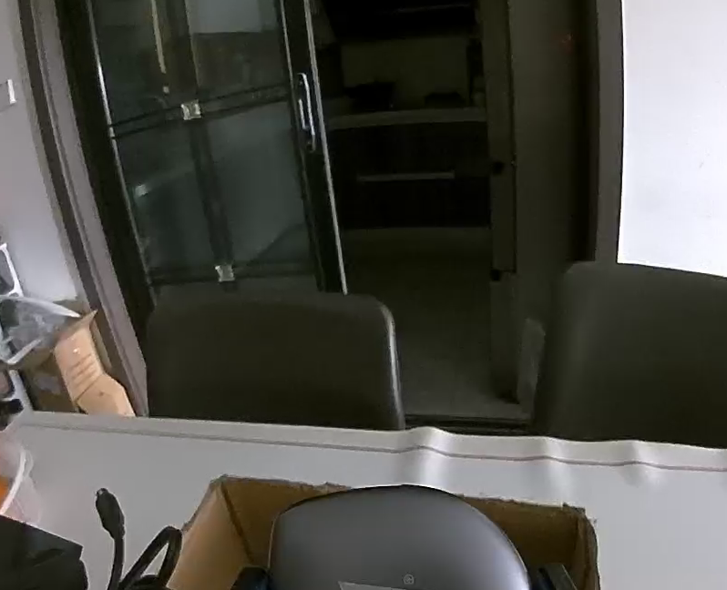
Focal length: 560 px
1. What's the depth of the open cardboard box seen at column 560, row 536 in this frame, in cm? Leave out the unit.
28.4
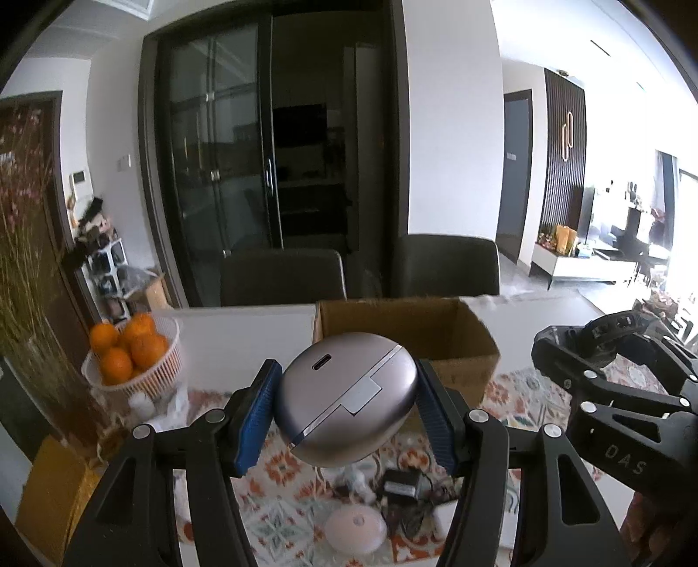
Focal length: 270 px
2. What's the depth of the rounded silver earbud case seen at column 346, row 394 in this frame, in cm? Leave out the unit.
9.1
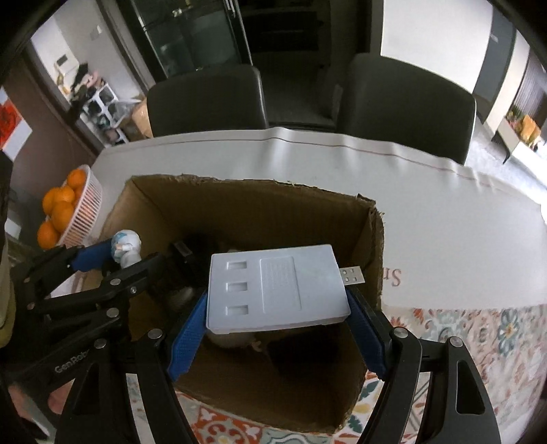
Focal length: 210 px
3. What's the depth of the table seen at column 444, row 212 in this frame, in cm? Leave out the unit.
26.9
